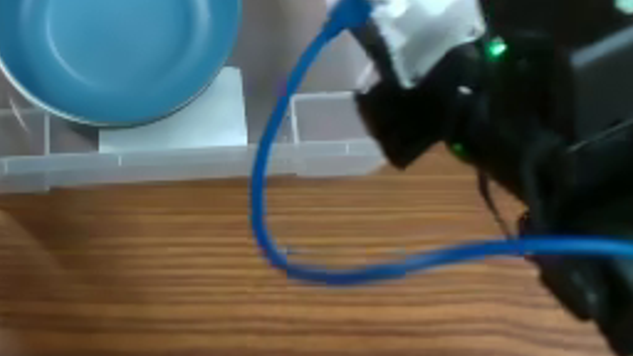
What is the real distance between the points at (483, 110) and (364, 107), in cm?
6.5
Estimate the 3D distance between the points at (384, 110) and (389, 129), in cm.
1.5
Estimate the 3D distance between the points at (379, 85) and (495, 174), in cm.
7.8
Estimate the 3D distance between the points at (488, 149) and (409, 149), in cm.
7.5
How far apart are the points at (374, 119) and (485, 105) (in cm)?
6.5
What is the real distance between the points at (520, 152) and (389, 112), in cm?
8.6
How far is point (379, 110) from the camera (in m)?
0.62
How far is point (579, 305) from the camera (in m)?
0.50
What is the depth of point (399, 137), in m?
0.64
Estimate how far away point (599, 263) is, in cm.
49.4
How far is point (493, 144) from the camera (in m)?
0.57
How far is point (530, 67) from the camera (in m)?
0.51
